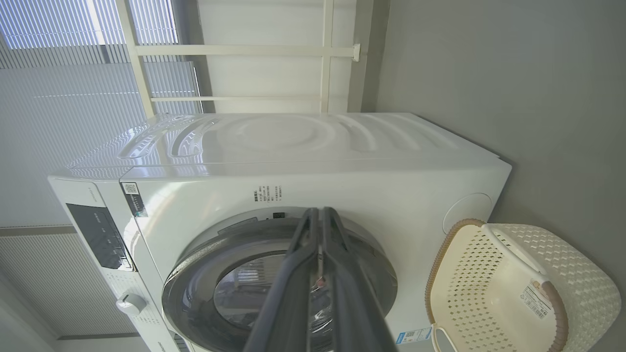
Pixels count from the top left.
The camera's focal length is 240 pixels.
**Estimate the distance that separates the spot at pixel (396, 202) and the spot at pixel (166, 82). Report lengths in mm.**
Approx. 1079 millimeters.

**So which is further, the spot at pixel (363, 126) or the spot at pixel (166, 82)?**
The spot at pixel (166, 82).

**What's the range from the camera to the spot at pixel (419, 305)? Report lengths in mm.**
Approx. 598 millimeters.

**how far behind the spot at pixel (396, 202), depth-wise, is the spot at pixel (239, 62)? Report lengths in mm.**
Approx. 594 millimeters.

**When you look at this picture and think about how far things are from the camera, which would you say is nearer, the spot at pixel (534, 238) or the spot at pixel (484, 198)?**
The spot at pixel (534, 238).

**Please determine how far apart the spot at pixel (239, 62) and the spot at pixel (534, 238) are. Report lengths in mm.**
Approx. 1101 millimeters.

